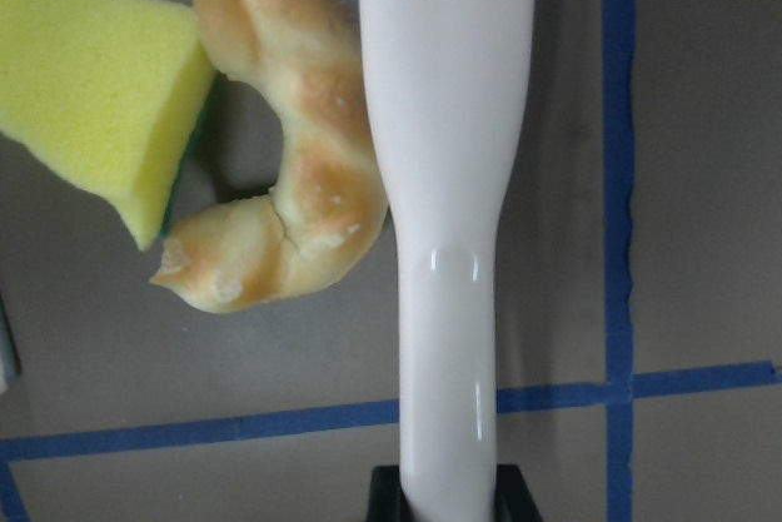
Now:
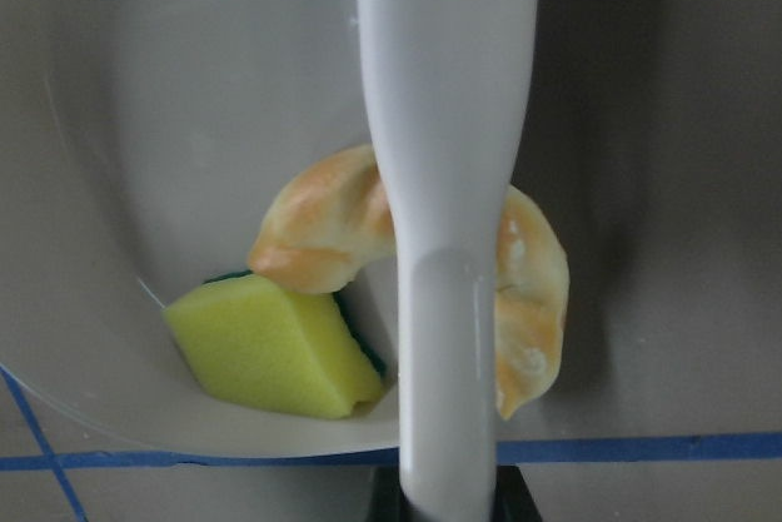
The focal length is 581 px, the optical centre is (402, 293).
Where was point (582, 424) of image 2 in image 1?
[139, 412]
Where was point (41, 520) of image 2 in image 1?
out of view
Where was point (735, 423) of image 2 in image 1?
[267, 403]
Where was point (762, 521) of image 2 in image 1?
[299, 490]
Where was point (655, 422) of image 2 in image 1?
[202, 406]
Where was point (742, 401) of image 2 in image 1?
[271, 382]
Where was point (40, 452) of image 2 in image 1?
out of view
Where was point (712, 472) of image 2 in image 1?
[255, 449]
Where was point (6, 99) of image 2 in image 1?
out of view
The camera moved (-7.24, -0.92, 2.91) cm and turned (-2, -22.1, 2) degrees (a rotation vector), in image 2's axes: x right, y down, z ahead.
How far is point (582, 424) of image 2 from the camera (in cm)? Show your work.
Same point in image 1: (139, 412)
Lens distortion: small
With the camera's turn undone = (139, 412) rotated by (2, 22.1, -2) degrees = (383, 386)
Parallax in x = 383 − 582 = -199 px
Pixels from centre = 383 − 402 = -19 px
Depth = (focal length × move right − pixels from centre × move ahead) / parallax = (581 × (-7.24) − (-19) × 2.91) / (-199) = (-4206.44 − (-55.29)) / (-199) = -4151.15 / (-199) = 20.9 cm
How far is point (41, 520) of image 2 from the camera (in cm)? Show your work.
Same point in image 1: out of view, so can't triangulate
Depth by eye ≈ 36.8 cm
